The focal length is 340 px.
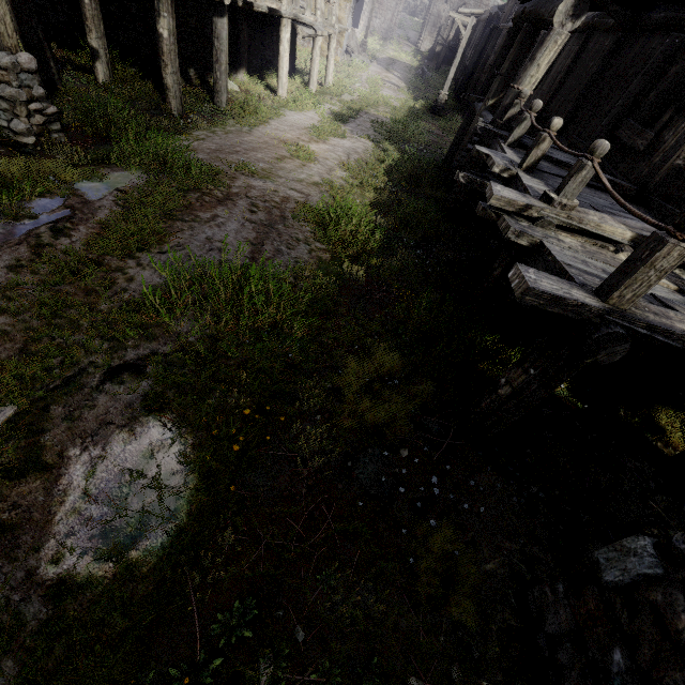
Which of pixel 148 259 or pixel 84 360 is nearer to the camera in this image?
pixel 84 360

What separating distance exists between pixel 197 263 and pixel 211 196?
8.41 feet

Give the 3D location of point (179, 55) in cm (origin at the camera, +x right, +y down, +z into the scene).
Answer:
(-544, -957, 1141)

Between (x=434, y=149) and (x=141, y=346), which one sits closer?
(x=141, y=346)

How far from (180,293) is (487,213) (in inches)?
154

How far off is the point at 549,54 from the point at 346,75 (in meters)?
21.2

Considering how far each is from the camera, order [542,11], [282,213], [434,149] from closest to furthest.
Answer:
1. [282,213]
2. [542,11]
3. [434,149]

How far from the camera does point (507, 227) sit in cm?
385

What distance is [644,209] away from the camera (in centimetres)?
553

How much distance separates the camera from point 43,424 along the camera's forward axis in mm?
2586

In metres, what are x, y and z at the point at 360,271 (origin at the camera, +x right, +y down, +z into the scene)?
(0.28, -1.13, 5.42)

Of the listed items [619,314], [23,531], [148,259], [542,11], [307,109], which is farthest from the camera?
[307,109]

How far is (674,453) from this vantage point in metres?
4.29

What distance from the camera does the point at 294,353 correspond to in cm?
389

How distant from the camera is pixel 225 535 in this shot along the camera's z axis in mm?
2400

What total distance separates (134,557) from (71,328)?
7.36 ft

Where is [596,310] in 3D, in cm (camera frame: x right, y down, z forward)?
(190, -24, 256)

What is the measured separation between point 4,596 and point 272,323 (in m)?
2.88

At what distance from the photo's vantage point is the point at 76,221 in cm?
444

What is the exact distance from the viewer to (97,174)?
5363 millimetres

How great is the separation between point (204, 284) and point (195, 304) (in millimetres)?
412

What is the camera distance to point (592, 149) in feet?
13.0

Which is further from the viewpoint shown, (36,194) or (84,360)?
(36,194)
